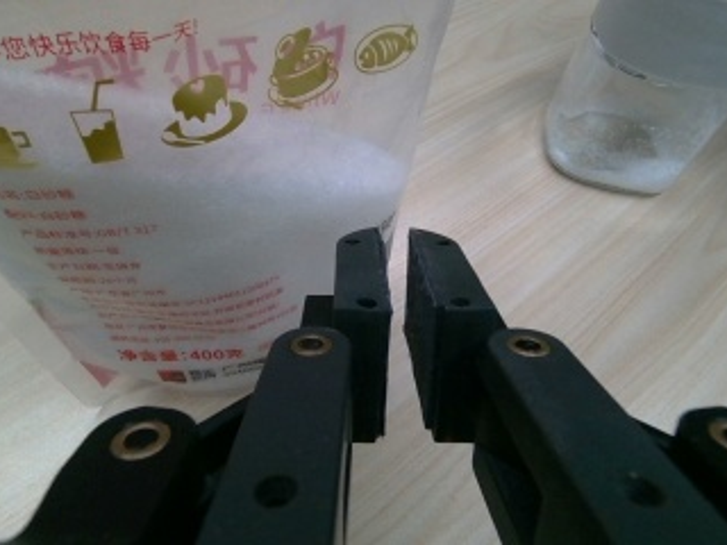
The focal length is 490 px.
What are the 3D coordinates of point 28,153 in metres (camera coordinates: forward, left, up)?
(0.082, 0.056, 0.020)

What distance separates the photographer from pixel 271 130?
10.0 cm

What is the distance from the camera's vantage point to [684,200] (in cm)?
27.2

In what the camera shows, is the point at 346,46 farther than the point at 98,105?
Yes

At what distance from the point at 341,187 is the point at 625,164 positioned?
0.645 ft

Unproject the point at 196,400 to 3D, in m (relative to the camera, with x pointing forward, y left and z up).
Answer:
(0.180, 0.061, -0.047)

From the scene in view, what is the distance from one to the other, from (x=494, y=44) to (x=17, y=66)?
0.339m

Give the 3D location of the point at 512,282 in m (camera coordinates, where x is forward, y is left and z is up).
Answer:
(0.227, -0.068, -0.005)

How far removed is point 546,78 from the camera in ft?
1.082

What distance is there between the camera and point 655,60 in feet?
0.689

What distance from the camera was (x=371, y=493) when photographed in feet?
0.553

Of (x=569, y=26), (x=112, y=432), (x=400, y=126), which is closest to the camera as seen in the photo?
(x=112, y=432)

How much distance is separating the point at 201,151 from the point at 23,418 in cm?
14.0

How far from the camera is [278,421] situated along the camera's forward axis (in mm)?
61

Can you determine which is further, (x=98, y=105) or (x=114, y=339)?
(x=114, y=339)

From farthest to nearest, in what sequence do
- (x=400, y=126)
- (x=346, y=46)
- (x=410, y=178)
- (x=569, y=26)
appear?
(x=569, y=26) → (x=410, y=178) → (x=400, y=126) → (x=346, y=46)

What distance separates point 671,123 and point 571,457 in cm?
23.7

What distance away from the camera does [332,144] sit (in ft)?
0.376

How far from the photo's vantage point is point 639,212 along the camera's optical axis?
0.862ft

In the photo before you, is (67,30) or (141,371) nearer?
(67,30)

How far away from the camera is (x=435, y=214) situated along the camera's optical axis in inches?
9.71

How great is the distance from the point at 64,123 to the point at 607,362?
0.683 ft

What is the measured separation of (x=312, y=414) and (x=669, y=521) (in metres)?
0.039
